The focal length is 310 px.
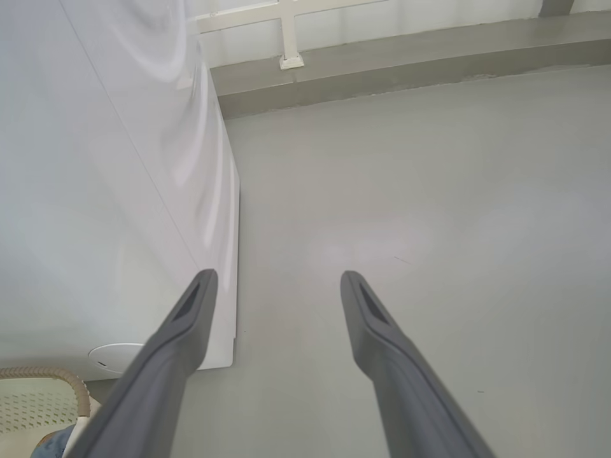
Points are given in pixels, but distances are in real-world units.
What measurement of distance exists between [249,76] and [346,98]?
33.0cm

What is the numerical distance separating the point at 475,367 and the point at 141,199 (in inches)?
17.86

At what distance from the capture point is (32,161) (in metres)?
0.17

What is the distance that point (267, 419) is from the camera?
384 millimetres

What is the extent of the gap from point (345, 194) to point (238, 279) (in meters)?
0.31

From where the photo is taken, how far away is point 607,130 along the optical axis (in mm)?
802

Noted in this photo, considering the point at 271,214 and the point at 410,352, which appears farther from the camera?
the point at 271,214

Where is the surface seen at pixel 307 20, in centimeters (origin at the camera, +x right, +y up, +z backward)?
(0.4, 69.5, -109.2)

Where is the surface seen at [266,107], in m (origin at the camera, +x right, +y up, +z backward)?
(-0.127, 0.384, -1.009)

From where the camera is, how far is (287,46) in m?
1.01

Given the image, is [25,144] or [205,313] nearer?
[205,313]

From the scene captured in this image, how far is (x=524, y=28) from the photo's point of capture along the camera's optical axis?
1117 mm

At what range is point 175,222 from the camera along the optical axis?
0.955ft

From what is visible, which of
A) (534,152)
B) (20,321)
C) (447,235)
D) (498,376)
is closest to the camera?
(20,321)

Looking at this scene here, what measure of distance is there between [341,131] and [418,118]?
0.21 meters

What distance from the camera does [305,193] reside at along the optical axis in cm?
72.6

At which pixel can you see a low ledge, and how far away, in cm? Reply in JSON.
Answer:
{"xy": [436, 50], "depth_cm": 104.3}

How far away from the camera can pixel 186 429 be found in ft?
1.23
